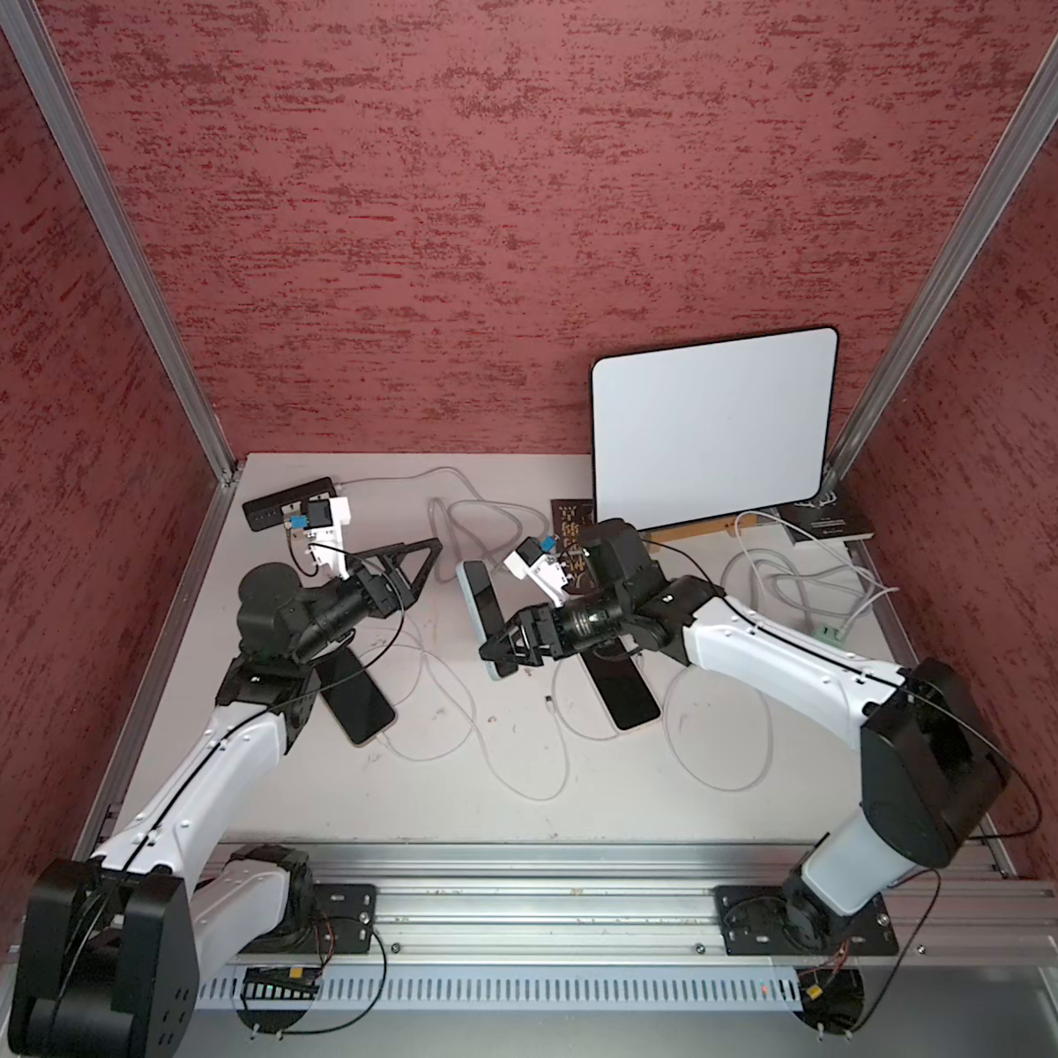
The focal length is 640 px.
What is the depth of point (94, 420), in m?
0.888
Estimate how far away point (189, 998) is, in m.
0.434
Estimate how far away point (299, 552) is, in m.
0.687
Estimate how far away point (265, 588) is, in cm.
60.5
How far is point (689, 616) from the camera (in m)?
0.610
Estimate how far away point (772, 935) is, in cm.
74.0
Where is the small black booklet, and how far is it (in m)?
(834, 516), 1.151 m
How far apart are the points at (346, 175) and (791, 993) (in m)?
1.133
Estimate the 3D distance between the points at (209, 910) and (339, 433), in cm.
85.1
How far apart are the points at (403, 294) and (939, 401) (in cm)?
84.5
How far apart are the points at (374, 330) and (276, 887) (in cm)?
79.2
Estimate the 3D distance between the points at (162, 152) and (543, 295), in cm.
54.9
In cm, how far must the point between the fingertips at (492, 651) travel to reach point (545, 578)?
11.3
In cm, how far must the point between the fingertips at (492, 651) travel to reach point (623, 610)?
18.8
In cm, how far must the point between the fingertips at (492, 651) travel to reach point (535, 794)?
22.1
